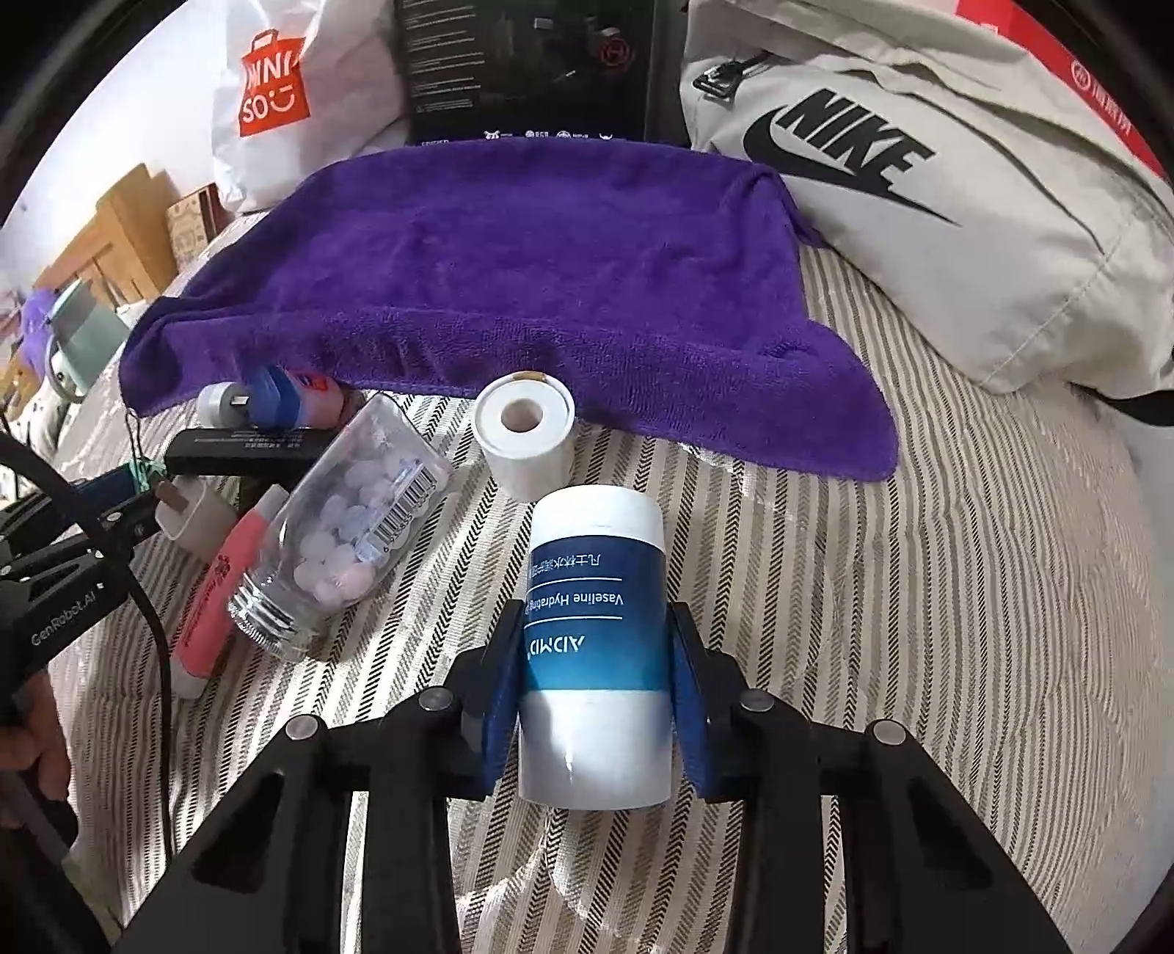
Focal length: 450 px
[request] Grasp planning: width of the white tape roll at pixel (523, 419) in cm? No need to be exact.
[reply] 3 centimeters.
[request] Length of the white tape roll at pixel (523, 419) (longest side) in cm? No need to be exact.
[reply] 4 centimeters.
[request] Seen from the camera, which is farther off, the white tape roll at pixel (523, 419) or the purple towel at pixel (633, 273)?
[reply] The purple towel.
